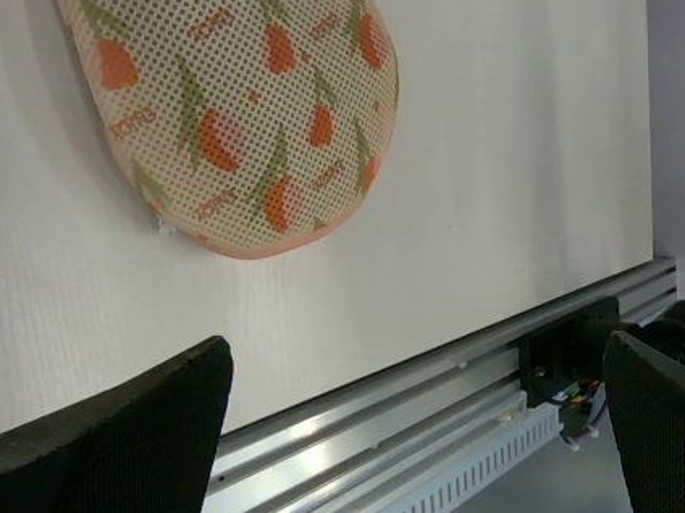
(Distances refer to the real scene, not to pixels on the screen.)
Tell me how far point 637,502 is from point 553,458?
557 mm

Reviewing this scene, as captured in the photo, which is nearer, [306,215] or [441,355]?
[306,215]

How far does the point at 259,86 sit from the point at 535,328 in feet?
1.256

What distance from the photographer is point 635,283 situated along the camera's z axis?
2.442 feet

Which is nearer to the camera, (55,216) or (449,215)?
(55,216)

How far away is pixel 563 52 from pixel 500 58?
11.3cm

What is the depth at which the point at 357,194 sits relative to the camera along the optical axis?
0.372 metres

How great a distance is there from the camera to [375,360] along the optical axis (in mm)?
448

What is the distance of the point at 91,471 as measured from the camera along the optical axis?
0.091 meters

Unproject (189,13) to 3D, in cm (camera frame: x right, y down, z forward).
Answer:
(-6.6, -10.7, 28.8)

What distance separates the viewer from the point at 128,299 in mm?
329

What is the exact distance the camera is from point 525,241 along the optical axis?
0.575 meters

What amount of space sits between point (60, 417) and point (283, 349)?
11.66 inches

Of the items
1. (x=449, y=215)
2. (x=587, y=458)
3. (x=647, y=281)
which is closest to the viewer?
(x=449, y=215)

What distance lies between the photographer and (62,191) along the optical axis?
0.306 meters

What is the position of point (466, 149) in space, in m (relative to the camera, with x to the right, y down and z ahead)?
(0.101, -0.087, 0.508)

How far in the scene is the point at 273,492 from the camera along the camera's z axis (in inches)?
15.46

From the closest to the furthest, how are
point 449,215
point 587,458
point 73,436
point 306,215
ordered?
point 73,436
point 306,215
point 449,215
point 587,458

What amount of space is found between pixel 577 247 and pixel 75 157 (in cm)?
50.3

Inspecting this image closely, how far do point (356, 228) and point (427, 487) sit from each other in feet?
0.714

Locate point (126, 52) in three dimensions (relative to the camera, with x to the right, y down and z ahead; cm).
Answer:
(-9.2, -8.8, 28.5)

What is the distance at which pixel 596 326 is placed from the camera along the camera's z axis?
1.955ft

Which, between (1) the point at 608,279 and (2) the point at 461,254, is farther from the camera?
(1) the point at 608,279
